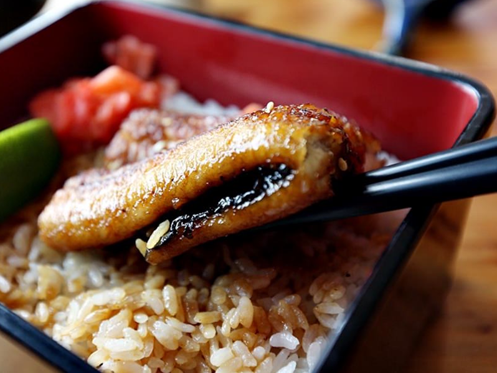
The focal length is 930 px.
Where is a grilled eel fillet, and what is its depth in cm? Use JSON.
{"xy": [208, 184], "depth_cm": 20.8}
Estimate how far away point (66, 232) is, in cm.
24.5
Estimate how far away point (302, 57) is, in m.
0.295
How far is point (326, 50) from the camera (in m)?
0.289
